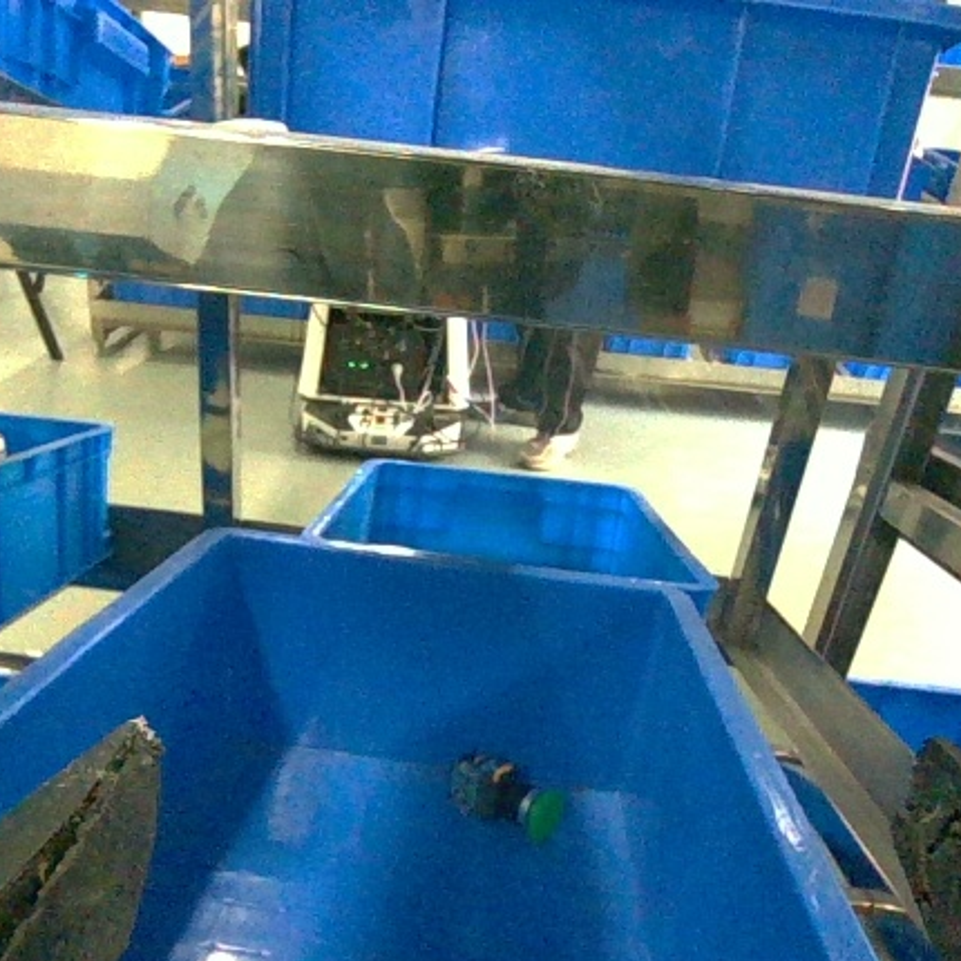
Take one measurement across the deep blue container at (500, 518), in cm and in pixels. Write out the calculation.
True size ≈ 35.0 cm
Opposite edges: (342, 489), (691, 554)
Size in the image = √((691 − 342)² + (554 − 489)²) = 355 px
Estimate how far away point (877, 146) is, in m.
0.596
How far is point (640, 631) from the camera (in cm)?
65.1
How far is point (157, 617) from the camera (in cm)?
53.3
